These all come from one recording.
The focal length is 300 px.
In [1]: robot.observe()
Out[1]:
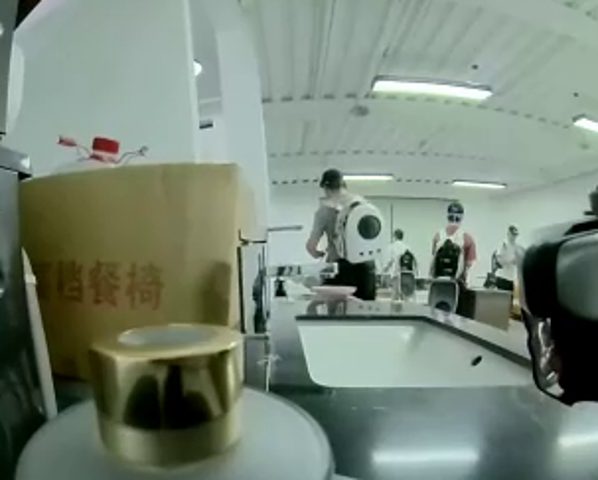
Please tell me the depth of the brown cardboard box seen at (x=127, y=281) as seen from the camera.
477 millimetres

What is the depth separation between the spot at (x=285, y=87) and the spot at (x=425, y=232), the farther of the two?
3506 millimetres

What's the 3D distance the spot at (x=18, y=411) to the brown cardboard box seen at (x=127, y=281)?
299 millimetres

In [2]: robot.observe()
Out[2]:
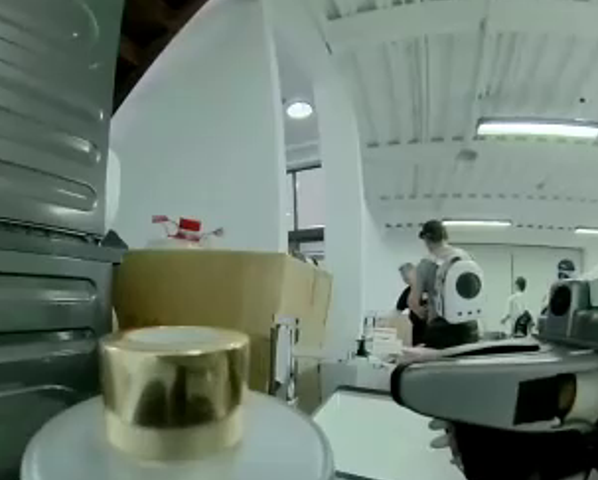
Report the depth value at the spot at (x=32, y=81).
370 millimetres

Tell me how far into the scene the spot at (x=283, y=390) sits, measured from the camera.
527 millimetres

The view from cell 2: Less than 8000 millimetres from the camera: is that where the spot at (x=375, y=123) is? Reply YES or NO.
YES

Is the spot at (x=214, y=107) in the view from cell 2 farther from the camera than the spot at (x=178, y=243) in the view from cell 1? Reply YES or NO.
YES

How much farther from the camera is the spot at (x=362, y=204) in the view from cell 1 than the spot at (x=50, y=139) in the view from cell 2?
1979 millimetres

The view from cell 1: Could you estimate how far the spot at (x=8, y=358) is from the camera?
222 millimetres

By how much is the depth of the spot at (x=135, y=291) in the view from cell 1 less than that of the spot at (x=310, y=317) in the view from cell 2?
376 millimetres

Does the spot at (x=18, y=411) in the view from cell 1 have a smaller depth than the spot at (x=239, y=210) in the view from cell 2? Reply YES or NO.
YES

